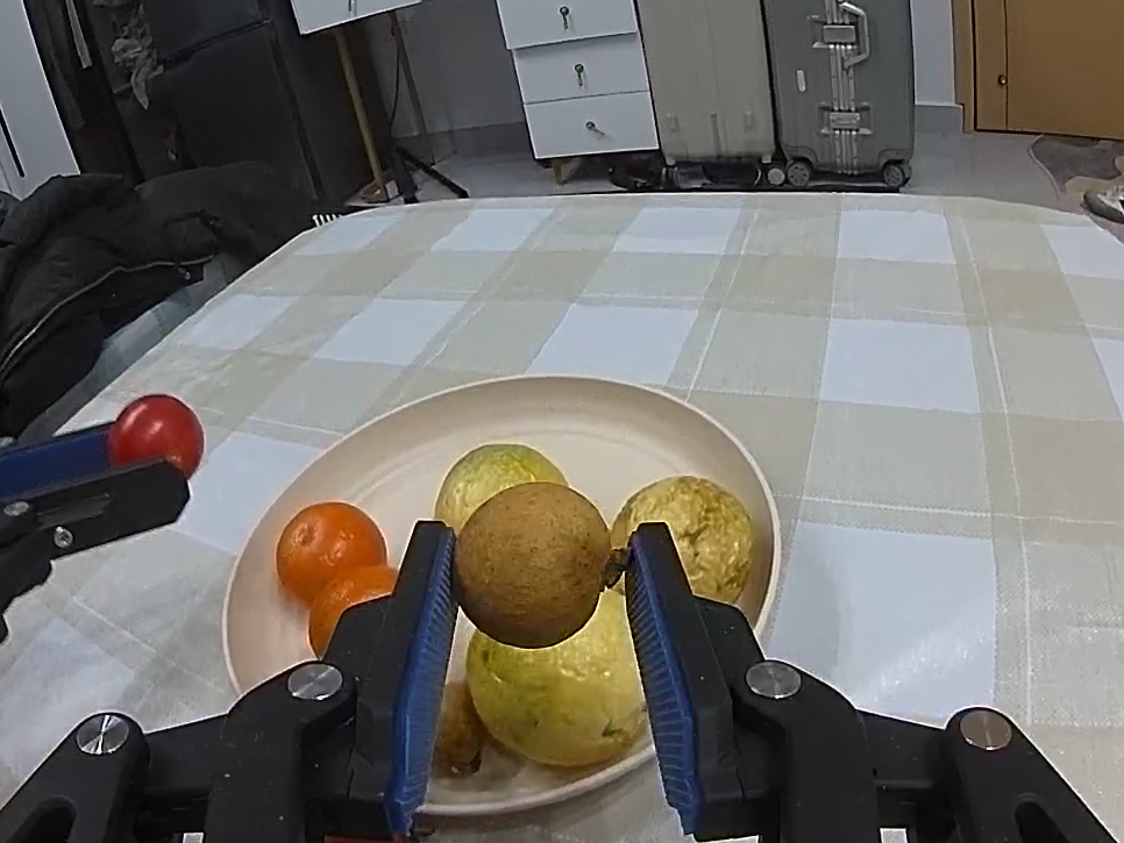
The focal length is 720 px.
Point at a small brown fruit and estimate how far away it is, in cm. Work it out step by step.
Location: (535, 547)
Edges: (532, 483), (532, 648)
Size in the image = 648 - 483 = 165 px
True size ~ 2.9 cm
Distance = focal length * true size / size in the image = 720 * 2.9 / 165 = 12.7 cm
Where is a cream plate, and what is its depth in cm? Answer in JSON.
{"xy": [612, 437], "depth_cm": 31.0}
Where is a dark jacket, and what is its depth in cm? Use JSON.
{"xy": [89, 254], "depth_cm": 78.9}
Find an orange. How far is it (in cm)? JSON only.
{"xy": [328, 536], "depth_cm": 25.1}
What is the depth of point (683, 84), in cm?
149.4
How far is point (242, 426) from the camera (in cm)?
40.8
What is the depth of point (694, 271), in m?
0.450
